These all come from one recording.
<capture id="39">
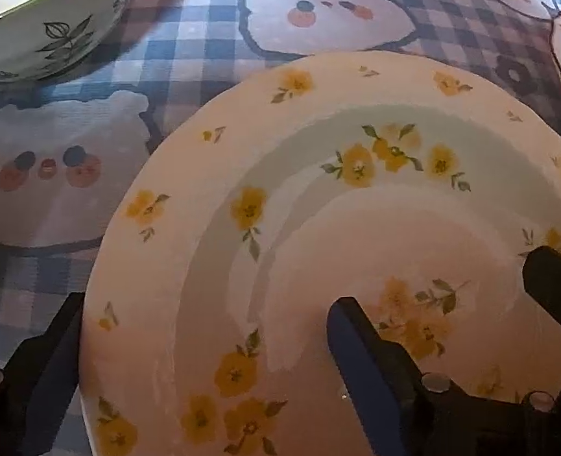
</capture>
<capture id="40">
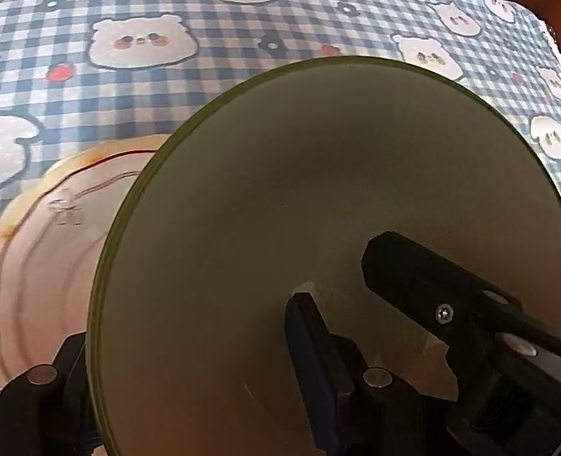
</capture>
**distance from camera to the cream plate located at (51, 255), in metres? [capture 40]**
0.188 metres

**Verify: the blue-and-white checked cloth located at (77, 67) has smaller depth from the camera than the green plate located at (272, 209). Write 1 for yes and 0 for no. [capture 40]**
0

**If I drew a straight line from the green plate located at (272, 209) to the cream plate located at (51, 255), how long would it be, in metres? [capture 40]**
0.143 metres

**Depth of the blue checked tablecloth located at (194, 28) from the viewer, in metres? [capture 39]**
0.181 metres

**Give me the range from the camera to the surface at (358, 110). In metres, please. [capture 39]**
0.129 metres

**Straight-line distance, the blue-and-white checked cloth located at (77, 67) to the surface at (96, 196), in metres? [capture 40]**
0.160 metres

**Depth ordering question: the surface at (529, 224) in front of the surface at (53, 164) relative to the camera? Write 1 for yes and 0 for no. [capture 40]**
1

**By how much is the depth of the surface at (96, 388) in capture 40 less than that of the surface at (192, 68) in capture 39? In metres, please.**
0.106 metres

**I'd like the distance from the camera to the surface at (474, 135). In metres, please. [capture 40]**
0.102 metres

